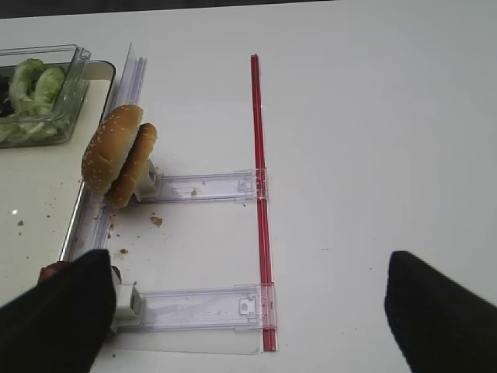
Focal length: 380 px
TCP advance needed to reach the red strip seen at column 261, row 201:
24.5cm
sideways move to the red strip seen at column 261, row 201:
right 1.2cm
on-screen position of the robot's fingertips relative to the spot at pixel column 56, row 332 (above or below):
above
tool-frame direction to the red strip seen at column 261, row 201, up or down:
down
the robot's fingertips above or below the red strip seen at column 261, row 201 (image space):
below
